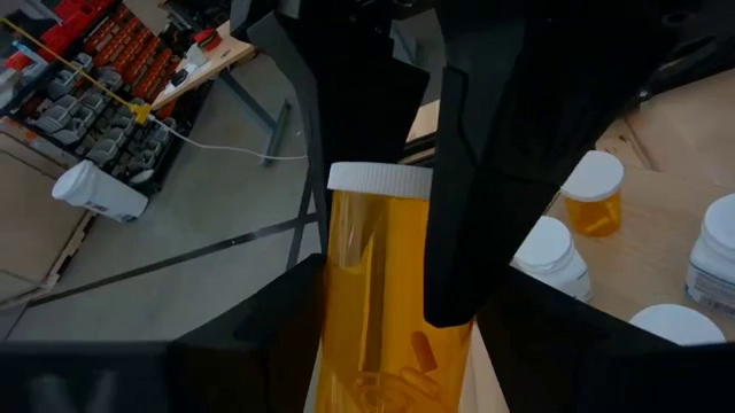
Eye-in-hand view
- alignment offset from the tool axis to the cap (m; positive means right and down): [-0.009, -0.033]
